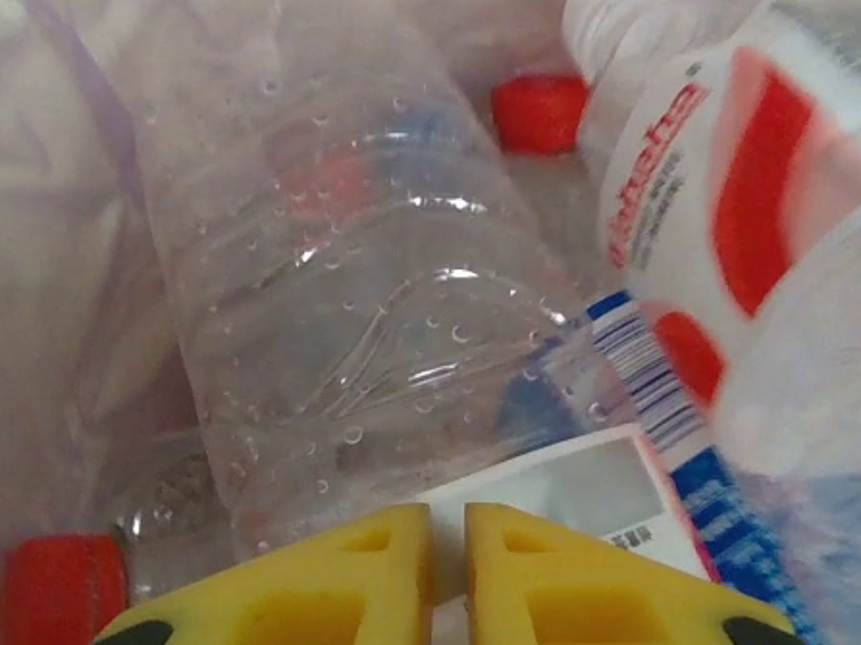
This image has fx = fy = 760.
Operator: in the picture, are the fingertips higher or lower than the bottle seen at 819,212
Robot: lower
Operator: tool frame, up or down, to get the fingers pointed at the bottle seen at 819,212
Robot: up
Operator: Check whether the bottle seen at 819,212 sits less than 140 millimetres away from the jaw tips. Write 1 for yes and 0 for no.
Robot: 1
